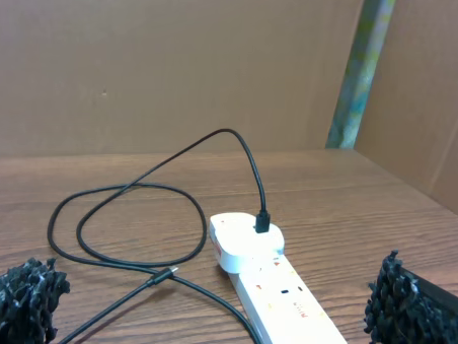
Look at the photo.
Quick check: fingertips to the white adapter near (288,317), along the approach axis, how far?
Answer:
roughly 12.8 cm
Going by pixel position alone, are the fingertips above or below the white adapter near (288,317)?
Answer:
above
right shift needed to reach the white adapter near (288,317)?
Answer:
yes
